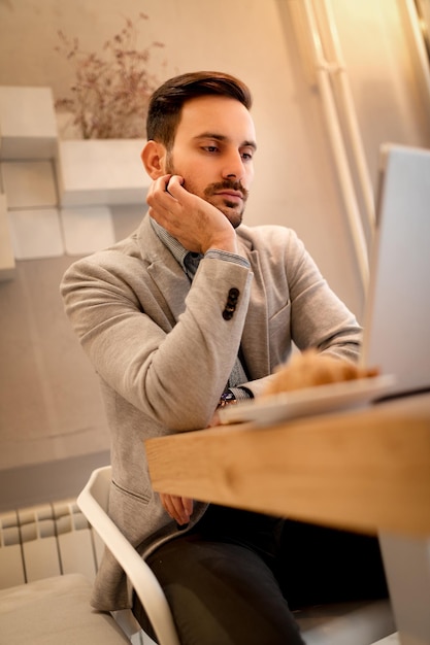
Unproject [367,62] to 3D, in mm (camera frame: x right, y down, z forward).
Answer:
(612, -1044, 2744)

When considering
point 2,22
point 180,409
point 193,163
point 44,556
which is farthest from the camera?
point 2,22

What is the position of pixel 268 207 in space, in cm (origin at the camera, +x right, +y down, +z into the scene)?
(20, -43, 254)

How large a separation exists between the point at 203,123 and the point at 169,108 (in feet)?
0.39

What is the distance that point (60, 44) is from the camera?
2.31 metres

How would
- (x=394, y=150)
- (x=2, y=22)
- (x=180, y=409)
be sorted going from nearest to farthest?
(x=394, y=150)
(x=180, y=409)
(x=2, y=22)

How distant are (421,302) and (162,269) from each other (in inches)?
29.1

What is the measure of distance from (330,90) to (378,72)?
290 millimetres

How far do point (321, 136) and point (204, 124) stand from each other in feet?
4.13

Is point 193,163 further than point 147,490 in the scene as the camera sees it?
Yes

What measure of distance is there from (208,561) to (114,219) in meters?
1.45

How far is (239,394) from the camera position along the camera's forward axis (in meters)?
1.28

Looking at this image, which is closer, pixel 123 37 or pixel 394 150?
pixel 394 150

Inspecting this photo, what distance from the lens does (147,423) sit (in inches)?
50.8

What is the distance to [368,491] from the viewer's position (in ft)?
1.67

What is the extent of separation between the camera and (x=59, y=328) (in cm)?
217

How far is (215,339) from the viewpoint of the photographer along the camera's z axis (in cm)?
107

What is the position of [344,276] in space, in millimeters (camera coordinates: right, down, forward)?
(490, -173, 2582)

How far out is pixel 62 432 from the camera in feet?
6.97

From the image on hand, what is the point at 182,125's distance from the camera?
5.05ft

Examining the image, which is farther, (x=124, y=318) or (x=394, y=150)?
(x=124, y=318)

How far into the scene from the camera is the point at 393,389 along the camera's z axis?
2.41 ft

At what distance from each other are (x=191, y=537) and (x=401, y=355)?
61cm
